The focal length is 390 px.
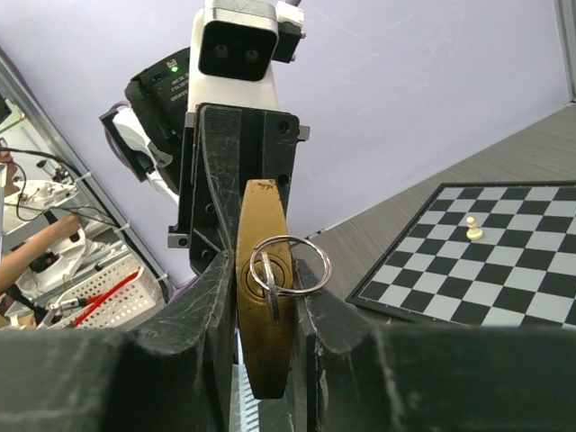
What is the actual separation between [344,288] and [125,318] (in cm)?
52.7

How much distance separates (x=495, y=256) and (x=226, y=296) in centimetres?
51.2

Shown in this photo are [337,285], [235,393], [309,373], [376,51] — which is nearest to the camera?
[309,373]

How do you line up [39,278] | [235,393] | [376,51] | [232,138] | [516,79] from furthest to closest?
[39,278] → [516,79] → [376,51] → [235,393] → [232,138]

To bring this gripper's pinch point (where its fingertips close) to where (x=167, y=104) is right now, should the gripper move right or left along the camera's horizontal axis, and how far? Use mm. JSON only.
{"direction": "left", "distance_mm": 81}

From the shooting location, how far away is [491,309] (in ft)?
1.499

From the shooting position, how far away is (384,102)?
2.693 ft

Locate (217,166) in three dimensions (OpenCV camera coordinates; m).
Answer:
(-0.039, -0.027, 0.212)

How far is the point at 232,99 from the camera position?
23.8cm

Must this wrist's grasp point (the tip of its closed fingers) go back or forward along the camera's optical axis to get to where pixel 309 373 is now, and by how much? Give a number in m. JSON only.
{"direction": "back", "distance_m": 0.068}

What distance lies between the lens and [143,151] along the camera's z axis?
0.558m

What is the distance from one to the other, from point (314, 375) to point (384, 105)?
0.815 m

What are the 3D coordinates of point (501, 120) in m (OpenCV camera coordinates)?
(0.473, -0.212, 0.875)

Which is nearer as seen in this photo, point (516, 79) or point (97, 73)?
point (97, 73)

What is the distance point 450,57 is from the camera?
805 millimetres

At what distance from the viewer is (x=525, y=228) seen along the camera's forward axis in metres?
0.542

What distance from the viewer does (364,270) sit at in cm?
65.8

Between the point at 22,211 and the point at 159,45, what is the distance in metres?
0.432

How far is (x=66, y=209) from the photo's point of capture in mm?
781

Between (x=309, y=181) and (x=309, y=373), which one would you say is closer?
(x=309, y=373)

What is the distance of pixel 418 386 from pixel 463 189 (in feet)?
2.354

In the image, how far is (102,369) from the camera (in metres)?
0.038

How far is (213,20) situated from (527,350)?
0.686 feet

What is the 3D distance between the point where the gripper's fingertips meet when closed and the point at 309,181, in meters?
0.722

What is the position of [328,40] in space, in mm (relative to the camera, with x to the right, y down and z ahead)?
(77, -340, 757)

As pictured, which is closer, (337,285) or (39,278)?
(337,285)

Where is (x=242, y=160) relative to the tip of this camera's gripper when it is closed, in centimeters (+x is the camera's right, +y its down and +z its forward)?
(-1.8, -5.0, 8.0)
